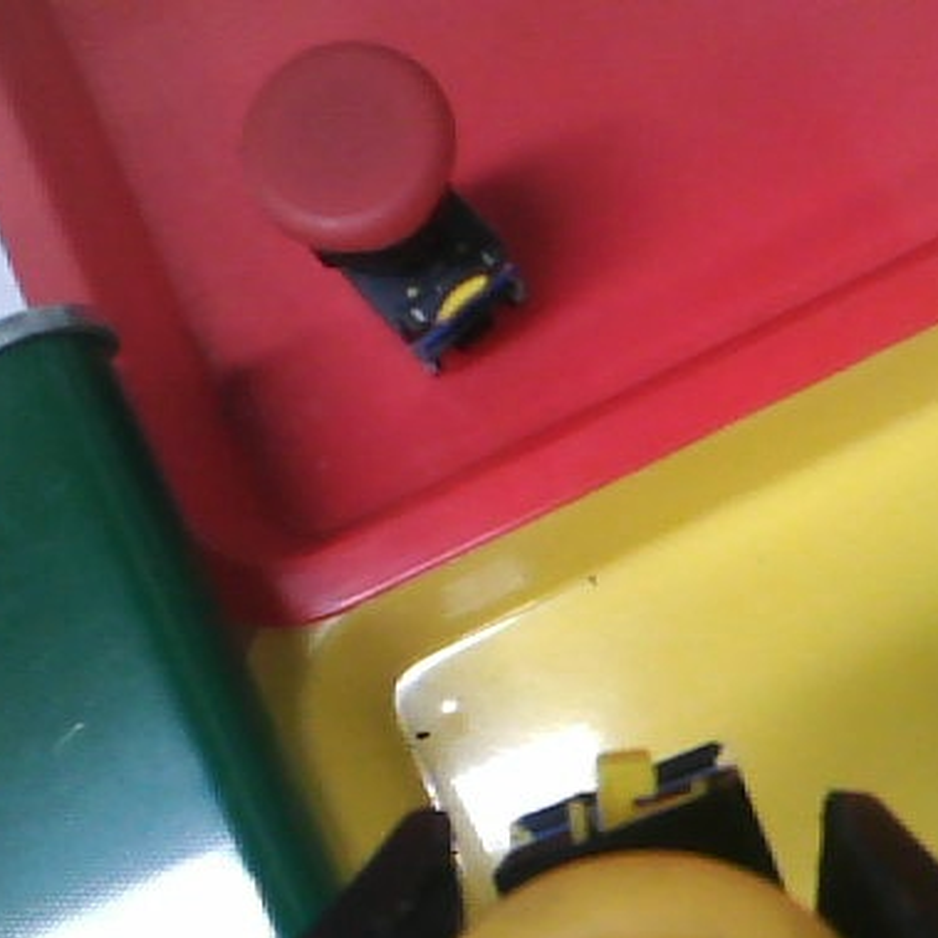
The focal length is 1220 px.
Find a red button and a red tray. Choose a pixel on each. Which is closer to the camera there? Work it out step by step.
Red button: at (350, 134), depth ≈ 21.5 cm
Red tray: at (741, 191), depth ≈ 29.0 cm
Compare the depths: 21.5 < 29.0
Closer: red button
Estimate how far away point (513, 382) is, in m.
0.283
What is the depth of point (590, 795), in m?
0.128
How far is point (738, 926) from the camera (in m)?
0.090
